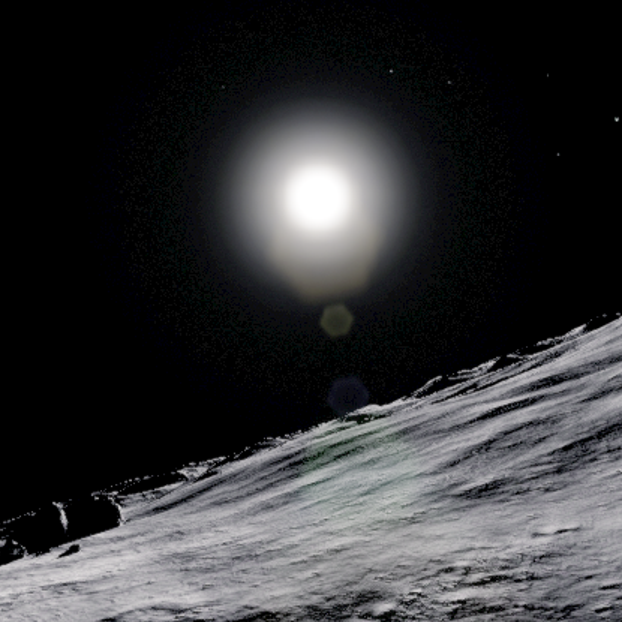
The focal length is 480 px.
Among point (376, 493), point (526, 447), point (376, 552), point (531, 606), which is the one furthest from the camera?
point (376, 493)

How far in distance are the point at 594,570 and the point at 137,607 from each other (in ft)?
86.9

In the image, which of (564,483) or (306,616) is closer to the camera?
(306,616)

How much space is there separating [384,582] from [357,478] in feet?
118

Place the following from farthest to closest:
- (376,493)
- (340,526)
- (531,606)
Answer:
(376,493) → (340,526) → (531,606)

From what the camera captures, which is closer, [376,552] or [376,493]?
[376,552]

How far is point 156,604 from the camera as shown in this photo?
1141 inches

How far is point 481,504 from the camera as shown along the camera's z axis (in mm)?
29605

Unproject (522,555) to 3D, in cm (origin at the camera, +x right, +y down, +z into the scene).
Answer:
(963, 1118, 2020)

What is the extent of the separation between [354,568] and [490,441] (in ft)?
93.3

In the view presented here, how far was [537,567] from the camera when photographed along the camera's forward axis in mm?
18569

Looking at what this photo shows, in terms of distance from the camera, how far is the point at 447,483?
38117 millimetres

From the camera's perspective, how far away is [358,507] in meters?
40.7

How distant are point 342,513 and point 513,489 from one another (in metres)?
15.9

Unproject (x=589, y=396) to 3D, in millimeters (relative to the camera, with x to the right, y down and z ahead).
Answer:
(34389, 10783, 55959)

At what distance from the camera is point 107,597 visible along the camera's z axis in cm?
3275

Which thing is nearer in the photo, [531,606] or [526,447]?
[531,606]

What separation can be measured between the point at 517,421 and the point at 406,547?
3364 cm

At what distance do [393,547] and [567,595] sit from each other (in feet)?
41.5

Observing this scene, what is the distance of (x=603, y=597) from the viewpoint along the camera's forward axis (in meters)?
14.8

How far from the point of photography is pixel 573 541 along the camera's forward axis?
19.6m

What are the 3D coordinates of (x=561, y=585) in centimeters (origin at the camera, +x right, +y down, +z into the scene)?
(947, 1041, 1658)

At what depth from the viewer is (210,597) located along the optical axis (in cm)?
2831
